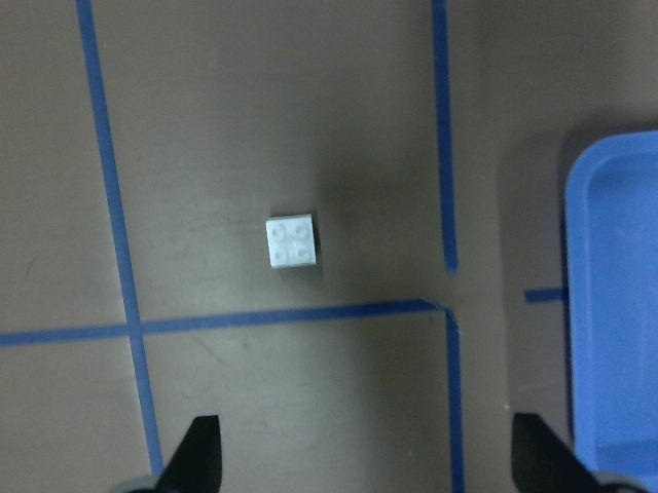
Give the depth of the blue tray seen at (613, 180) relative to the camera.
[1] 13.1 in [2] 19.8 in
1
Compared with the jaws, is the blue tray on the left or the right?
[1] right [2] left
1
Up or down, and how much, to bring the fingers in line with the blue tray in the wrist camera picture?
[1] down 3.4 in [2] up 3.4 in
2
